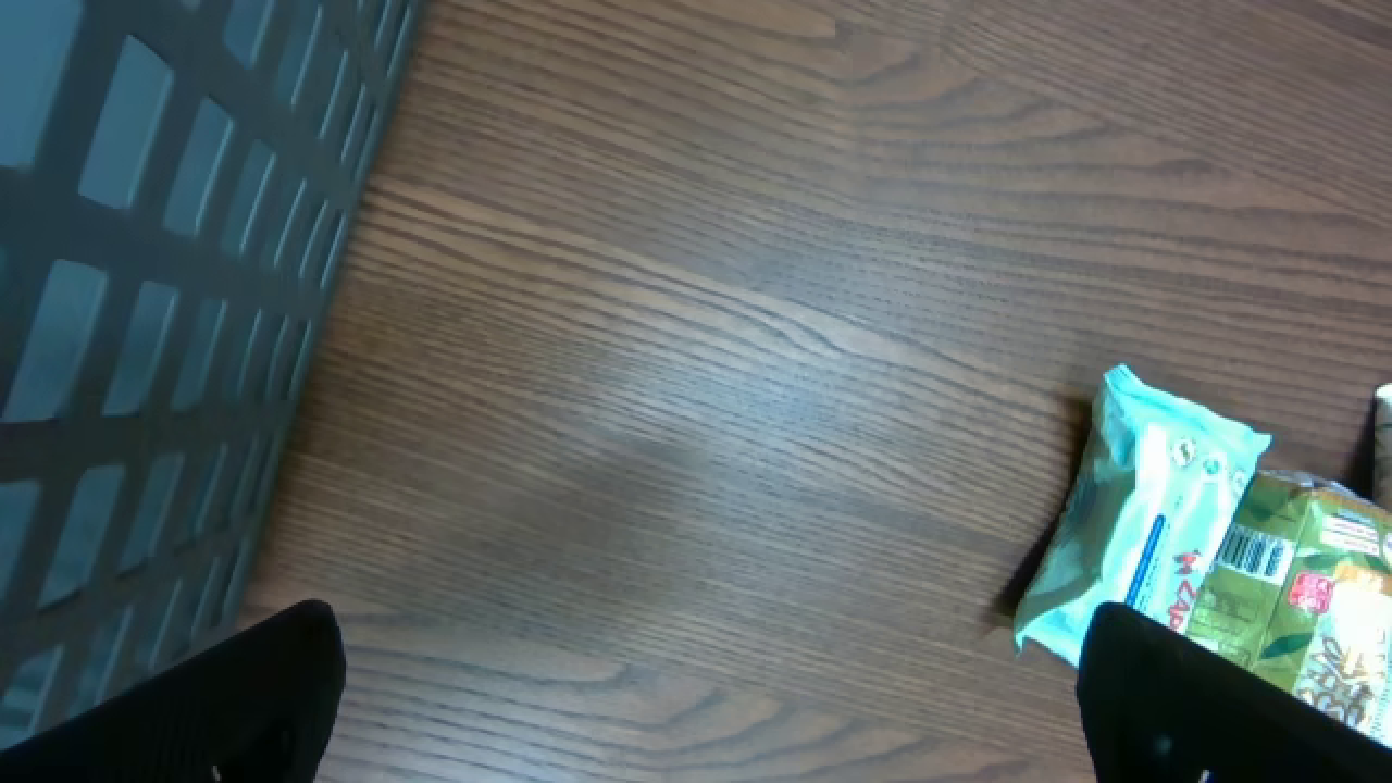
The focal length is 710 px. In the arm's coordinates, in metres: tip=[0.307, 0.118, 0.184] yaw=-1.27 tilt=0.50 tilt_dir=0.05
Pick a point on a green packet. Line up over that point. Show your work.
Green packet: pixel (1293, 610)
Where the gripper would land: (633, 488)
Offset right in the image ≈ 0.273 m
Offset up in the image ≈ -0.050 m
Image right, in the arm's axes = (cos(yaw), sin(yaw)) = (cos(-1.27), sin(-1.27)) = (0.296, -0.955)
Image up, in the arm's axes = (-sin(yaw), cos(yaw)) = (0.955, 0.296)
Move = offset right * image right + offset up * image up = 0.273 * (0.296, -0.955) + (-0.050) * (0.955, 0.296) = (0.033, -0.276) m
Target = tip + move = (0.307, 0.118) + (0.033, -0.276) = (0.340, -0.158) m
Distance to move = sqrt(0.033^2 + (-0.276)^2) = 0.278 m
Lined up before moving (within 0.02 m)? 0.278 >= 0.02, so no
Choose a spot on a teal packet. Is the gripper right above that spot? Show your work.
Teal packet: pixel (1171, 455)
Where the gripper would land: (633, 488)
Offset right in the image ≈ 0.214 m
Offset up in the image ≈ 0.014 m
Image right, in the arm's axes = (cos(yaw), sin(yaw)) = (cos(-1.27), sin(-1.27)) = (0.296, -0.955)
Image up, in the arm's axes = (-sin(yaw), cos(yaw)) = (0.955, 0.296)
Move = offset right * image right + offset up * image up = 0.214 * (0.296, -0.955) + 0.014 * (0.955, 0.296) = (0.077, -0.200) m
Target = tip + move = (0.307, 0.118) + (0.077, -0.200) = (0.384, -0.082) m
Distance to move = sqrt(0.077^2 + (-0.200)^2) = 0.214 m
Lined up (within 0.02 m)? 0.214 >= 0.02, so no
